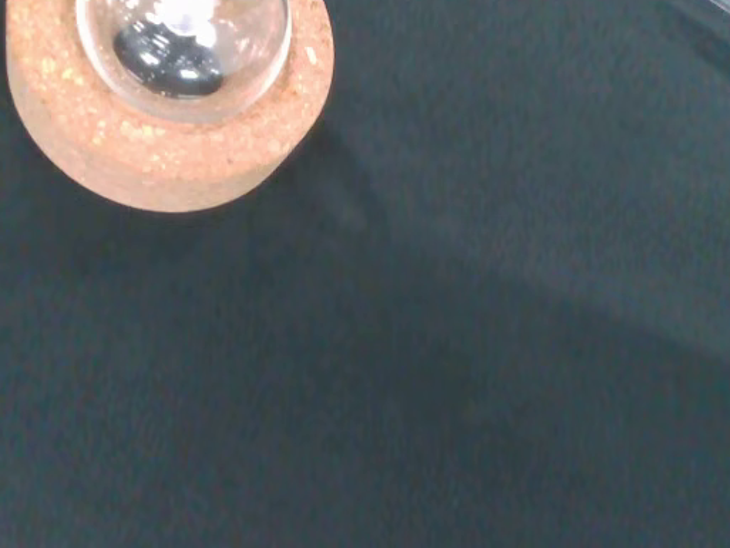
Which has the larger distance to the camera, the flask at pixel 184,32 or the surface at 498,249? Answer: Probably the surface at 498,249.
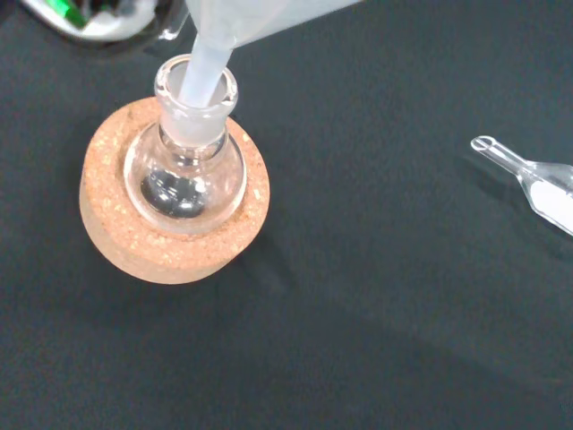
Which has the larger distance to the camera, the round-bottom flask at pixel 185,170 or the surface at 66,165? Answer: Probably the surface at 66,165.
